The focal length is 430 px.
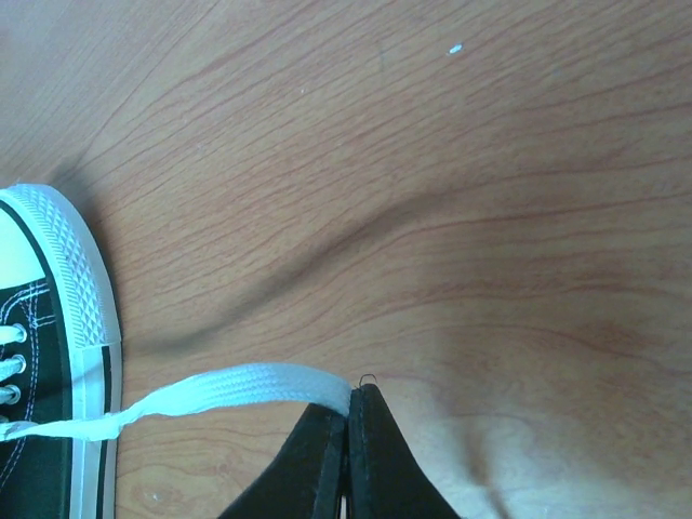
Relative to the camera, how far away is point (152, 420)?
20.0 cm

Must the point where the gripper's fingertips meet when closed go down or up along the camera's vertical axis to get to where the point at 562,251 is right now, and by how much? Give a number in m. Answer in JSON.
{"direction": "up", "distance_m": 0.036}

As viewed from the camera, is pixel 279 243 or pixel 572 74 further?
pixel 279 243

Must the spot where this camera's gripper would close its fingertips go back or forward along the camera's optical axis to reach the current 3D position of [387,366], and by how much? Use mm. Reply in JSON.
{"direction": "forward", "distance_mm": 41}

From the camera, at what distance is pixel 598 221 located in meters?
0.106

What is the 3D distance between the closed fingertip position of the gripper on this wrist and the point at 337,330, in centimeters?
5.2

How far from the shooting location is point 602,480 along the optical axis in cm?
10.4

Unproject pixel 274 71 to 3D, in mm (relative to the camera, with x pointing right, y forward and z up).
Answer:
(-28, 164, 73)

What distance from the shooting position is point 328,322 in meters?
0.149

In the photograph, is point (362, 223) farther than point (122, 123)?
No

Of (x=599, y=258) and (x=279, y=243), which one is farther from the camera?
(x=279, y=243)

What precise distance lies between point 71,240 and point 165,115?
7.7cm

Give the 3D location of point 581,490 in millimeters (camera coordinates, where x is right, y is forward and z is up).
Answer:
(60, 107, -59)

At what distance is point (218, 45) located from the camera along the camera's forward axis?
0.595ft

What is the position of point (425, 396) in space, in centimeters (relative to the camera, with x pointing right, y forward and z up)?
(2.4, 12.9, -4.2)

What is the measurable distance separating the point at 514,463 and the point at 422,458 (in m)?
0.027

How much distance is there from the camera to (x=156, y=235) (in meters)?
0.202

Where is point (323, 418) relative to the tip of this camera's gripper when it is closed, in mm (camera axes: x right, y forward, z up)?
(-5, -19, 5)

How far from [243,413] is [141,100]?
16.1 cm

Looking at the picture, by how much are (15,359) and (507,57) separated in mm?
248

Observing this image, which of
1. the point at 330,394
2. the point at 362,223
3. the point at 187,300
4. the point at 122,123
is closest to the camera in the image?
the point at 330,394

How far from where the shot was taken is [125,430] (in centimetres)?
21.3

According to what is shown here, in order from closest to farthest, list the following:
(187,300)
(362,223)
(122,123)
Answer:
(362,223) < (187,300) < (122,123)

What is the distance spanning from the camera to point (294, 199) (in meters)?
0.158

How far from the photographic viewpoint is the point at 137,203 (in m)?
0.211

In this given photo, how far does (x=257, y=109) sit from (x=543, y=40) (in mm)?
104

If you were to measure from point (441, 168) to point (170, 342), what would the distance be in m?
0.145
